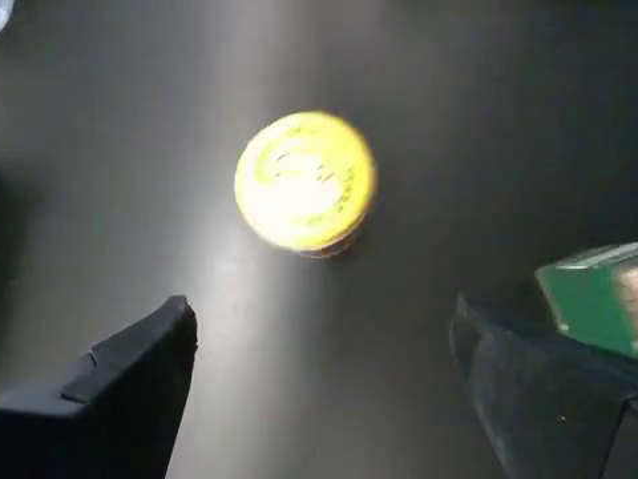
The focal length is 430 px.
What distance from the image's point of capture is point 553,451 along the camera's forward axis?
0.244 ft

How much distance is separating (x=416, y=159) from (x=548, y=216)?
82 millimetres

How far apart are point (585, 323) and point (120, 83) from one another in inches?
12.08

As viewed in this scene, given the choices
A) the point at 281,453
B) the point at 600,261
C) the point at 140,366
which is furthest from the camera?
the point at 281,453

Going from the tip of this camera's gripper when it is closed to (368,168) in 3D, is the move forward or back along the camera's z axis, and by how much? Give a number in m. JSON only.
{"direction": "forward", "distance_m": 0.049}

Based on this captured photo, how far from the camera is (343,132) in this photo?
15.9 centimetres

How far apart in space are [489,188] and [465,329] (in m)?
0.183

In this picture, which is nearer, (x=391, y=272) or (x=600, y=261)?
(x=600, y=261)

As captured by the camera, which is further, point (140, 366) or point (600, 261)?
point (600, 261)

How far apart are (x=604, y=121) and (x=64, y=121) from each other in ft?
1.109

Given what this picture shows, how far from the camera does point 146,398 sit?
7.3 centimetres

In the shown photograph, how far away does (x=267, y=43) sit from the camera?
0.276 m

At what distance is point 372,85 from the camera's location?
271 millimetres

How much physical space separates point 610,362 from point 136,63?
0.299m

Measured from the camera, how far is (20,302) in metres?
0.267

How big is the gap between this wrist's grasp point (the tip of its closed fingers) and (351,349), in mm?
156

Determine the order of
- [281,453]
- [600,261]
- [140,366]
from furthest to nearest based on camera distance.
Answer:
1. [281,453]
2. [600,261]
3. [140,366]

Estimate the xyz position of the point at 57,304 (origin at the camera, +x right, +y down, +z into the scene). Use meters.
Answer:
(-0.171, 0.042, 0.266)

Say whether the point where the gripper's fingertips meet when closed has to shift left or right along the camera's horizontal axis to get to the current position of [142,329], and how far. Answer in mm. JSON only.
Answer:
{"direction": "left", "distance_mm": 35}

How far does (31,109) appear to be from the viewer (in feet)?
0.911

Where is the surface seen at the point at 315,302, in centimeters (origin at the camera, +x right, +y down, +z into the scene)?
(-0.3, 3.8, 26.1)

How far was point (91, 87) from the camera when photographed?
0.910 feet

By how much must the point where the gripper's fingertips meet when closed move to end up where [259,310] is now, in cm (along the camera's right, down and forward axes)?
(-3.8, 2.4, 15.2)

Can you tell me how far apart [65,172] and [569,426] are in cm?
30.0

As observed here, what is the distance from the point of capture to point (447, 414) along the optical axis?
9.99 inches

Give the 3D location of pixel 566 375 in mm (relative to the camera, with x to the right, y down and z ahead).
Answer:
(39, 22, 71)

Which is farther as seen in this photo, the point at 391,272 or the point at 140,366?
the point at 391,272
